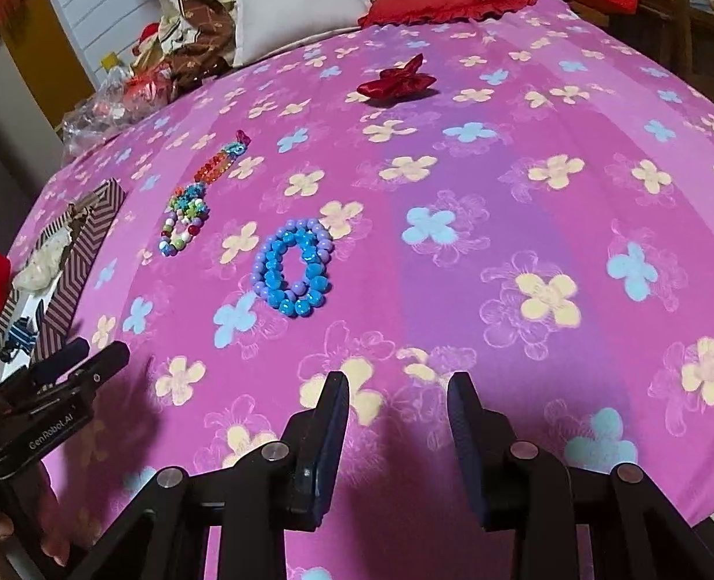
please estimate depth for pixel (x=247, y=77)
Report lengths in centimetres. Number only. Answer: 60.5
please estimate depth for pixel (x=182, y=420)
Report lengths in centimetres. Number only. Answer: 19.8
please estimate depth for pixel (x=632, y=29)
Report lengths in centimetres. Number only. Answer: 60.2
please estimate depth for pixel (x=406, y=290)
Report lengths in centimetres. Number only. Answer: 20.5
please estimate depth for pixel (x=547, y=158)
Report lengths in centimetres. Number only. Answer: 24.0
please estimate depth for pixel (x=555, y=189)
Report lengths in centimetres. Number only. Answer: 21.9
